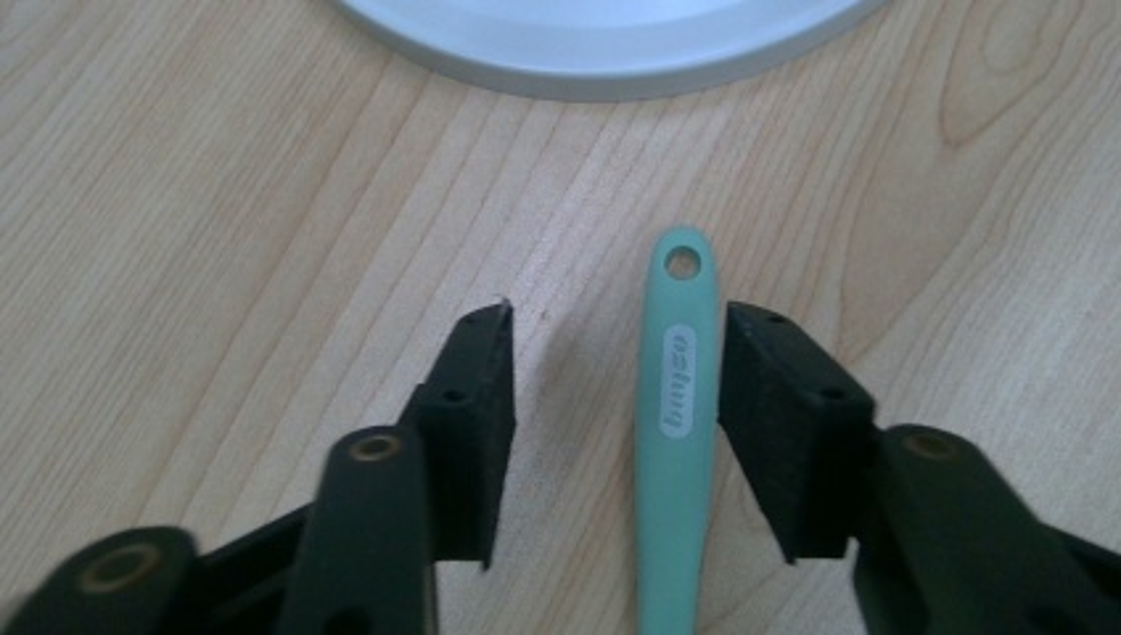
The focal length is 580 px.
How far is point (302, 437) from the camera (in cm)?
14.3
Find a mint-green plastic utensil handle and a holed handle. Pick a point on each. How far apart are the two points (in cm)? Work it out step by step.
Mint-green plastic utensil handle: at (675, 437), depth ≈ 12.4 cm
Holed handle: at (678, 398), depth ≈ 12.4 cm
Gap in the image plane ≈ 0.9 cm
Depth gap = 12.4 - 12.4 = 0.0 cm
Total distance = √(gap in the image plane² + depth gap²) = √(0.9² + 0.0²) = 0.9 cm
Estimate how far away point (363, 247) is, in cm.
14.3
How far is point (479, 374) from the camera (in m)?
0.08
